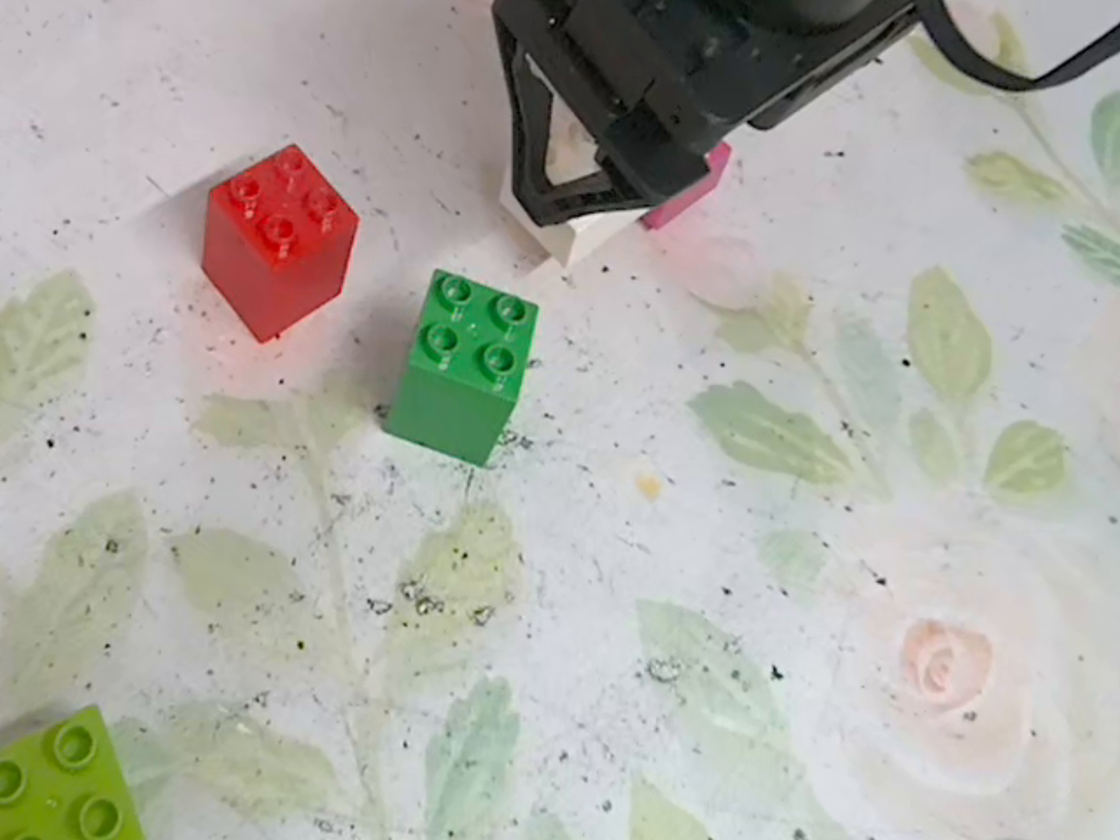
Pick the item nearer the photo's right edge: the small red square brick at (x=277, y=238) or the lime square brick at (x=42, y=793)?
the small red square brick
If the camera pans left, will the small red square brick at (x=277, y=238) drift toward the middle of the frame?
yes
If the camera had to dodge the lime square brick at (x=42, y=793), which way should it dodge, left or right?
right
